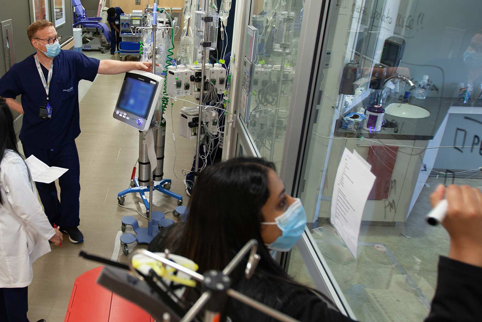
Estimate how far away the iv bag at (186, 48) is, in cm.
456.6
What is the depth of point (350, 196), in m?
1.393
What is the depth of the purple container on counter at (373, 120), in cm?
153.5
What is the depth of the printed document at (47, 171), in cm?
247.9
